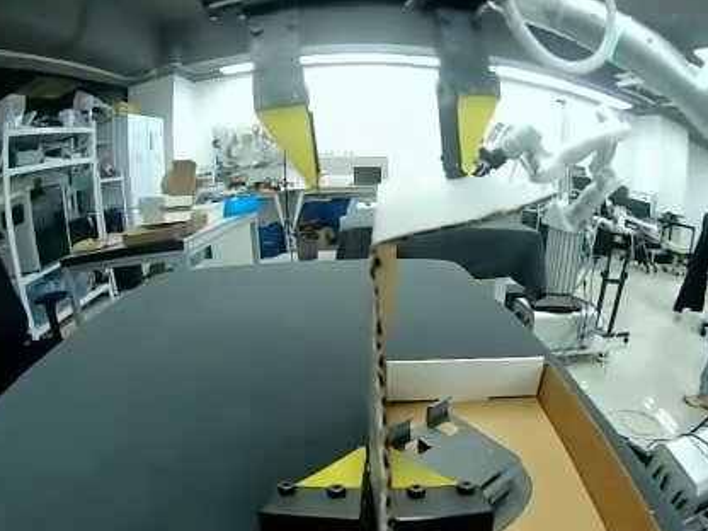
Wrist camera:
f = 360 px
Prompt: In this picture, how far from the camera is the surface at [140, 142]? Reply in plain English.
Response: From the lens, the surface at [140, 142] is about 324.6 centimeters away.

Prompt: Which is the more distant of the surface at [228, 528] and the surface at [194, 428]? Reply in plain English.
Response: Of the surface at [228, 528] and the surface at [194, 428], the more distant from the viewpoint is the surface at [194, 428].

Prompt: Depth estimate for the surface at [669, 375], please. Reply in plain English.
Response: From the viewpoint of this photo, the surface at [669, 375] is 144.1 centimeters away.

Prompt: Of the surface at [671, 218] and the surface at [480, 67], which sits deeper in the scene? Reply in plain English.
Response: Between the surface at [671, 218] and the surface at [480, 67], the more distant from the lens is the surface at [671, 218].

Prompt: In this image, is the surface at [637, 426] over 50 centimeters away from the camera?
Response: yes

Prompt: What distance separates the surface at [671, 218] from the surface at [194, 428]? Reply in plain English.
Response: The Euclidean distance from the surface at [671, 218] to the surface at [194, 428] measures 578.5 centimeters.

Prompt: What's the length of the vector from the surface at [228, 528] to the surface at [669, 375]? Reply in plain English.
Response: Going straight from the surface at [228, 528] to the surface at [669, 375] covers 236.9 centimeters.

